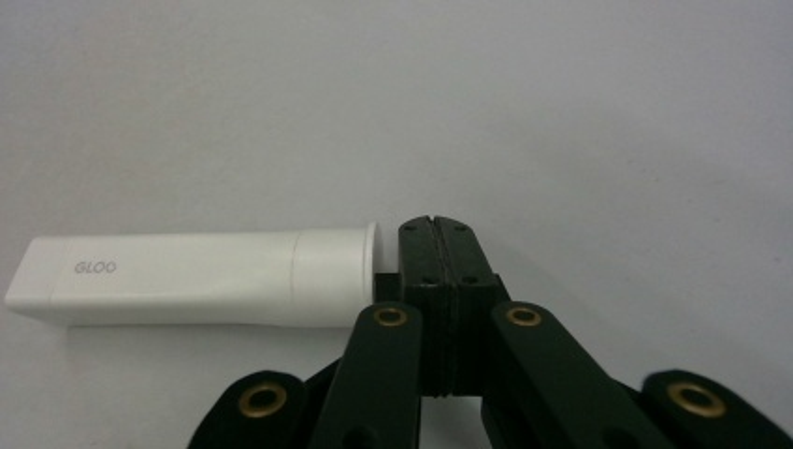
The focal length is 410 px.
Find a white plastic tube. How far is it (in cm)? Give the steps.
Pixel: (268, 277)
Endpoints: (189, 234), (193, 322)
Size in the image = √((193 − 189)² + (322 − 234)²) = 88 px
Real size ≈ 2.4 cm
Distance = focal length × real size / size in the image = 410 × 2.4 / 88 = 11.2 cm
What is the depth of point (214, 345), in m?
0.106
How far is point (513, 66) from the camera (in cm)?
15.3
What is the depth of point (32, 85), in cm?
15.9
